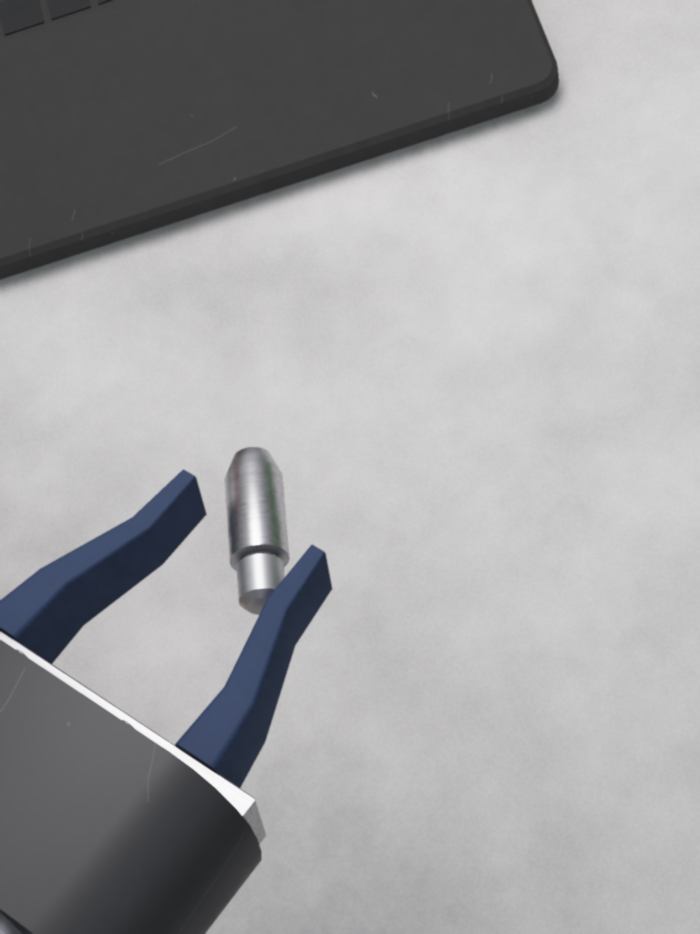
Q1. Hey, which is nearer the camera, the spot at x=130, y=915 or the plug at x=256, y=525?
1) the plug at x=256, y=525
2) the spot at x=130, y=915
A1. 2)

Q2. Hey, which is nearer the camera, the spot at x=94, y=876 or the spot at x=152, y=579?
1) the spot at x=152, y=579
2) the spot at x=94, y=876
A2. 2)

Q3. What is the depth value of the spot at x=525, y=344?
1) 62.9 centimeters
2) 102.8 centimeters
A3. 1)

Q4. What's the as-the-crow-flies distance from the plug at x=256, y=525 to the spot at x=94, y=876?
1) 10.7 centimeters
2) 22.1 centimeters
3) 45.8 centimeters
4) 95.0 centimeters
A4. 1)

Q5. depth from camera for the spot at x=331, y=466
1) 260.2 centimeters
2) 127.2 centimeters
3) 62.2 centimeters
A5. 3)

